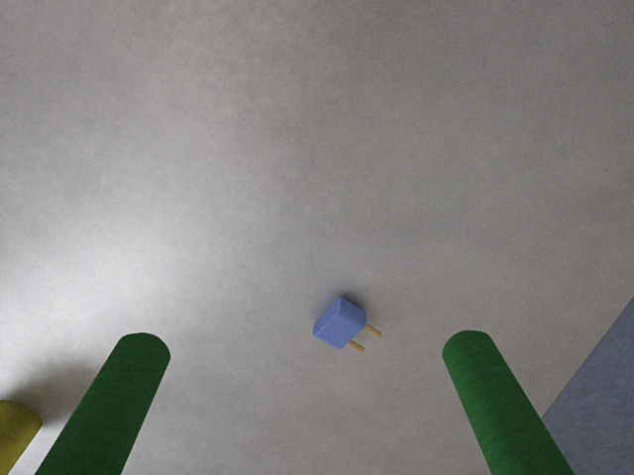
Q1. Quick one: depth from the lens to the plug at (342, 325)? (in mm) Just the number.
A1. 211

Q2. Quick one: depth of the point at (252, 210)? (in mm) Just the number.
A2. 194

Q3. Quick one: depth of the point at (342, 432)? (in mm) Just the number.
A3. 292

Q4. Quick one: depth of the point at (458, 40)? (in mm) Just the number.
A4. 146

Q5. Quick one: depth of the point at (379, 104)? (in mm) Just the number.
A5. 161

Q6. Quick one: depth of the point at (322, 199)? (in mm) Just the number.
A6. 187

